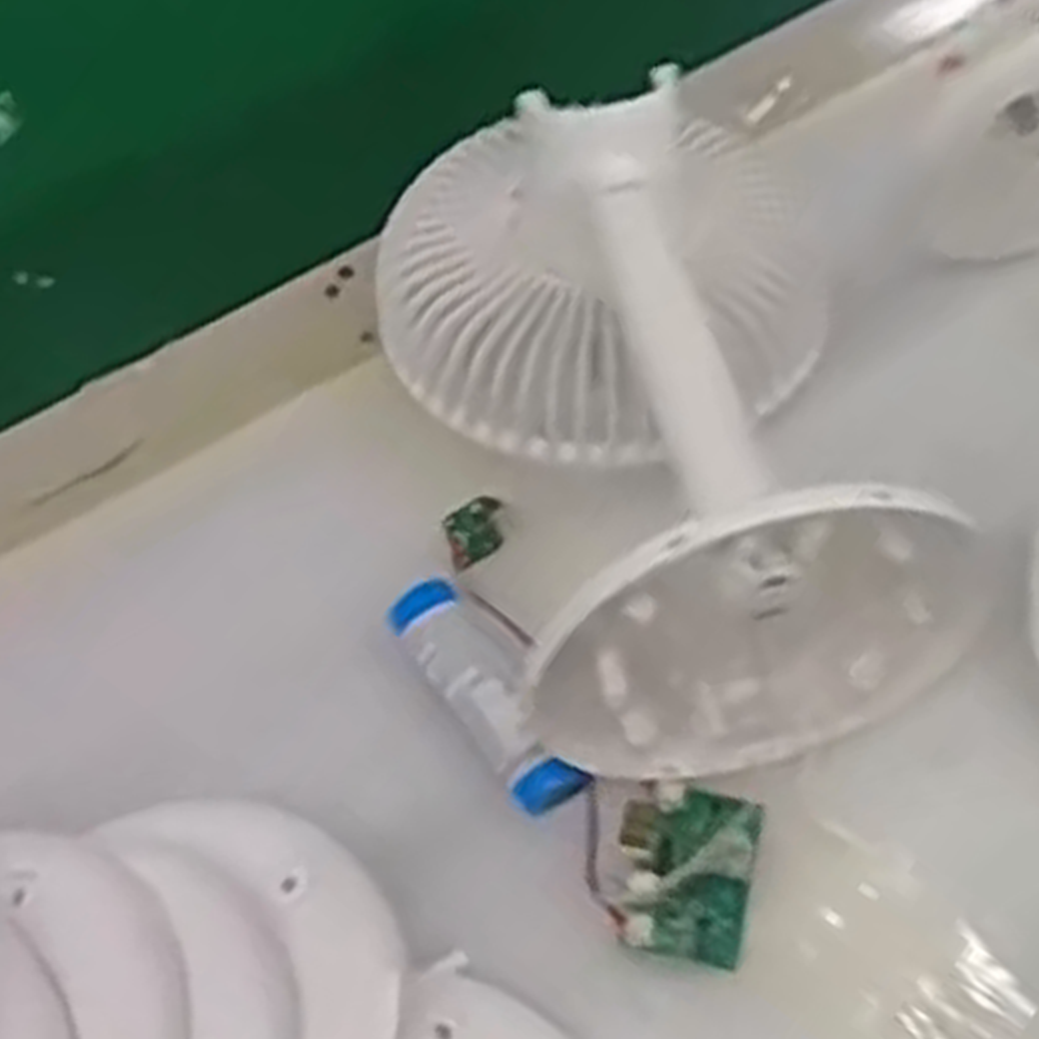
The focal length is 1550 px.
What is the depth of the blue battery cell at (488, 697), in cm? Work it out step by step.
Edge pixels: (415, 583), (571, 799)
Physical size ~ 6.8 cm
Size in the image = sqrt((571 - 415)**2 + (799 - 583)**2) = 266 px
Depth = focal length * physical size / size in the image = 1550 * 6.8 / 266 = 39.6 cm
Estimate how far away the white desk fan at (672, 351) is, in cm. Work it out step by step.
Edge pixels: (530, 89), (791, 758)
Physical size ~ 18.5 cm
Size in the image = sqrt((791 - 530)**2 + (758 - 89)**2) = 718 px
Depth = focal length * physical size / size in the image = 1550 * 18.5 / 718 = 39.9 cm
